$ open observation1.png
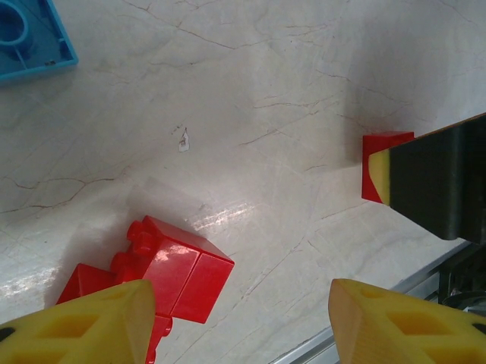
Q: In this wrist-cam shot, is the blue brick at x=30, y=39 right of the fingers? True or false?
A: False.
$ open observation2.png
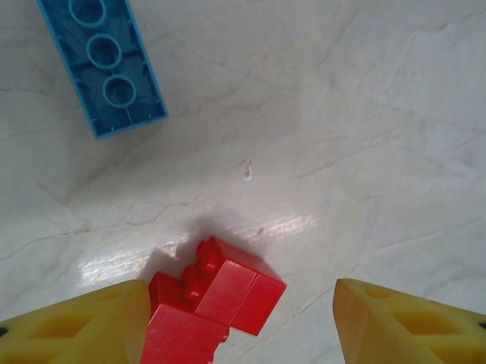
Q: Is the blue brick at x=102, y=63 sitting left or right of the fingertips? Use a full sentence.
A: To bring the tool in line with the blue brick at x=102, y=63, nudge it left.
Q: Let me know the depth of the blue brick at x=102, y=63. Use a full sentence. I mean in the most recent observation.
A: The blue brick at x=102, y=63 is at a depth of 0.122 m.
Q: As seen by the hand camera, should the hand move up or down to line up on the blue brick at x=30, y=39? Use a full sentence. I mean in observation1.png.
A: As shown by the wrist cam, the gripper reaches the blue brick at x=30, y=39 in aim by moving up.
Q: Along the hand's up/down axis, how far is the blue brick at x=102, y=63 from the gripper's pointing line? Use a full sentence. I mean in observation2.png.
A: From the hand camera's perspective, the blue brick at x=102, y=63 is offset from the gripper centerline by 0.063 m up.
